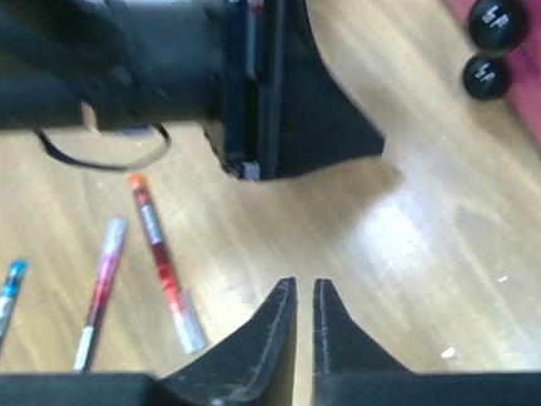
How far into the scene is the spot at (247, 54), counting from the camera in centimetres? Digits only. 21.4
depth of the spot at (405, 117) relative to the spot at (506, 64), how much more
Give it in centimetres. Digits only. 6.4
I'm trying to figure out if the spot at (299, 28) or the spot at (401, 320) is closer to the camera. Which? spot at (299, 28)
Work out how far the spot at (297, 227) is from the camera's viewpoint. Give it in centimetres. Digits only. 34.5
How far does the spot at (355, 285) lie from the point of view of this shot in centimetres? Digits only. 32.3
Find the distance between the spot at (297, 227) and the spot at (299, 28). Give it in centimetres. Digits only. 15.7
